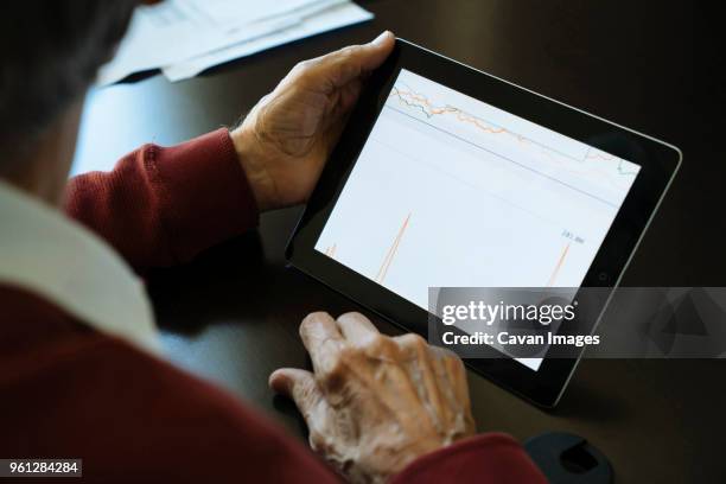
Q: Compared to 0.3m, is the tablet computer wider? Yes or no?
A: No.
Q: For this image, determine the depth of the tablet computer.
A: 0.857m.
